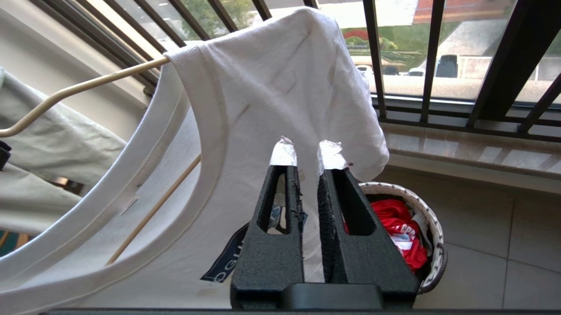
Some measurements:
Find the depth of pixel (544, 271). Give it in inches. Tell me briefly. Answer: Measured from the camera, pixel (544, 271) is 36.6 in away.
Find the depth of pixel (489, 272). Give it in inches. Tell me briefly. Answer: Measured from the camera, pixel (489, 272) is 38.8 in away.
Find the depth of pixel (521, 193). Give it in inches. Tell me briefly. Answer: Measured from the camera, pixel (521, 193) is 39.4 in away.
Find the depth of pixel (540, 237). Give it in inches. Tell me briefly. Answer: Measured from the camera, pixel (540, 237) is 37.6 in away.
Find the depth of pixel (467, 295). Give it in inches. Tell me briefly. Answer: Measured from the camera, pixel (467, 295) is 39.0 in away.
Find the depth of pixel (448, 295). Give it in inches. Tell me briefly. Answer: Measured from the camera, pixel (448, 295) is 39.9 in away.
